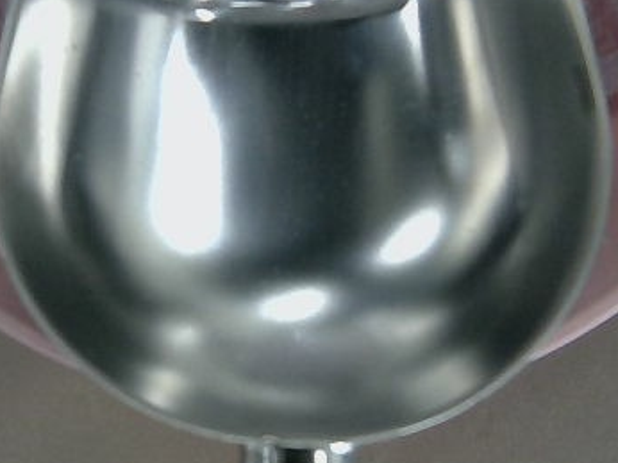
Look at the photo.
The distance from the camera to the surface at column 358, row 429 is 12.1 cm.
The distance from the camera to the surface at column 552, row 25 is 15.7 cm.
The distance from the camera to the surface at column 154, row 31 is 14.4 cm.
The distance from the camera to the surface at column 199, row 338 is 12.7 cm.
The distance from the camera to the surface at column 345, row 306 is 12.9 cm.
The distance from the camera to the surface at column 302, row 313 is 12.9 cm.
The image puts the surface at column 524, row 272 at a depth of 13.2 cm.
